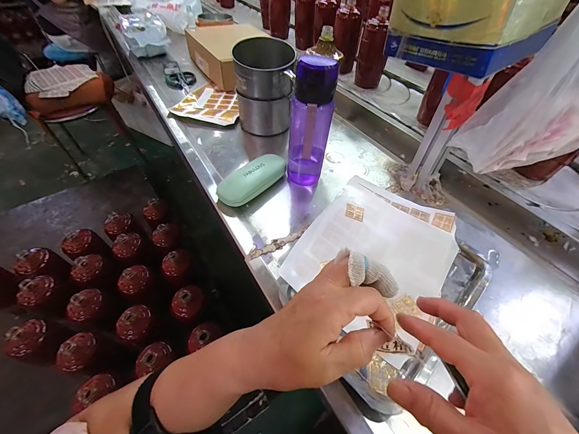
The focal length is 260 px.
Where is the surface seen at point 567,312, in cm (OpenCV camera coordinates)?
(41.0, 14.0, 37.9)

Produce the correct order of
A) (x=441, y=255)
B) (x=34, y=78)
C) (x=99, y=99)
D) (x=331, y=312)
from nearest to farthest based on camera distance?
(x=331, y=312), (x=441, y=255), (x=34, y=78), (x=99, y=99)

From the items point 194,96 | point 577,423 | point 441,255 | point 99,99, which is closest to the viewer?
point 577,423

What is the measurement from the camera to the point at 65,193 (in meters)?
1.241

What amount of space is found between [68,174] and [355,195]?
1.625 meters

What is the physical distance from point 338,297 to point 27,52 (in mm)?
2279

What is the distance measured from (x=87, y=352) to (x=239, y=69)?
66.6cm

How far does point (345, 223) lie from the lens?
445 mm

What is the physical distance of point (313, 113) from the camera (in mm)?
406

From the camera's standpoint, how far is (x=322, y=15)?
82.8cm

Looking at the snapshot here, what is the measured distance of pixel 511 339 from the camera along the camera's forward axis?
0.352 metres

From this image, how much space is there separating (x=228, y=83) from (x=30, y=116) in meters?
0.917

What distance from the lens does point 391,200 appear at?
1.637ft

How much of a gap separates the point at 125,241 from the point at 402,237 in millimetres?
660

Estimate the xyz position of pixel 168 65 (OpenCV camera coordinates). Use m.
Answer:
(-0.390, -0.489, 0.831)

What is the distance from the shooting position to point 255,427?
799 mm

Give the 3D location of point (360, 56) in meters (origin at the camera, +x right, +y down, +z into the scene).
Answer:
(0.205, -0.462, 0.739)

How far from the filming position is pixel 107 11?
1.142 meters

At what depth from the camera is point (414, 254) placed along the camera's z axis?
43.2 cm

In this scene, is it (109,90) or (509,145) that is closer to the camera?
(509,145)

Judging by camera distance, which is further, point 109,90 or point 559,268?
point 109,90

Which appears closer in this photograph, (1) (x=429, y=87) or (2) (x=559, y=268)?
(2) (x=559, y=268)

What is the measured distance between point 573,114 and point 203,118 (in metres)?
0.681
